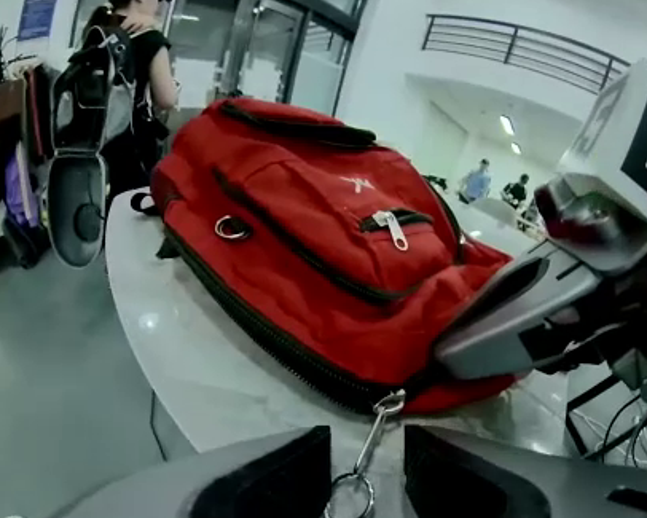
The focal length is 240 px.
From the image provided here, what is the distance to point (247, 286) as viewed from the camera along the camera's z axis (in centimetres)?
16.1

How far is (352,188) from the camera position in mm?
219

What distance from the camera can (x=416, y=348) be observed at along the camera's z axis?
0.411 ft

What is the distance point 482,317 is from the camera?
0.363ft

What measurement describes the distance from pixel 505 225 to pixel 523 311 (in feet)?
3.108

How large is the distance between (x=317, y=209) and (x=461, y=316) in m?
0.133

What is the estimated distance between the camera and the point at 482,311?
0.428 feet

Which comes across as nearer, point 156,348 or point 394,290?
point 156,348

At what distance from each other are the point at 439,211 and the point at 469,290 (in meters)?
0.125

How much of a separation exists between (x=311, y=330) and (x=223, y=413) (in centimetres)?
6.8

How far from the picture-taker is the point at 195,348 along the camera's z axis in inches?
5.40

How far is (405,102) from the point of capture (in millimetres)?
3912

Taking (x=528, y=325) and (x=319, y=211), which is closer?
(x=528, y=325)

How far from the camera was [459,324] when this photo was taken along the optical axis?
127mm

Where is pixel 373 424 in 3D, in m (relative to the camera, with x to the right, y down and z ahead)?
(0.024, 0.084, 0.102)

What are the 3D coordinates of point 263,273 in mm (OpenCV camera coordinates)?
(-45, 10, 182)

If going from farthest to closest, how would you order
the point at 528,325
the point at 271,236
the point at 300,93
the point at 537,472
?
1. the point at 300,93
2. the point at 271,236
3. the point at 528,325
4. the point at 537,472

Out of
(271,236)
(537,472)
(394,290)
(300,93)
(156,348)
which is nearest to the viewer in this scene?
(537,472)

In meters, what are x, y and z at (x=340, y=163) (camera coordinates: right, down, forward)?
(0.018, -0.117, 0.294)

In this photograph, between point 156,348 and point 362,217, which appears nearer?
point 156,348

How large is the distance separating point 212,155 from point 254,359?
199 mm

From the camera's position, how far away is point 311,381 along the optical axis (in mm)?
112

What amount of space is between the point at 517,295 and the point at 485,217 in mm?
878
